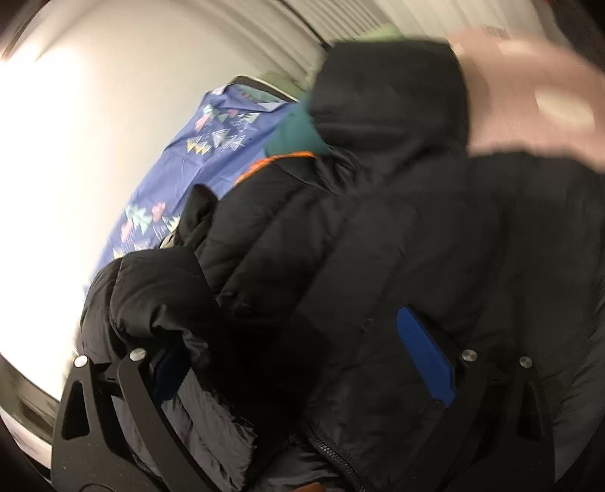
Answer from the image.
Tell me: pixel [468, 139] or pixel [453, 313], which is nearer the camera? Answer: Closer: pixel [453, 313]
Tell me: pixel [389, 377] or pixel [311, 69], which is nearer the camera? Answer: Closer: pixel [389, 377]
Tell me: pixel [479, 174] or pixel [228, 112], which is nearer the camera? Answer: Closer: pixel [479, 174]
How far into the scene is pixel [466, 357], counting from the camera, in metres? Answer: That's 0.063 m.
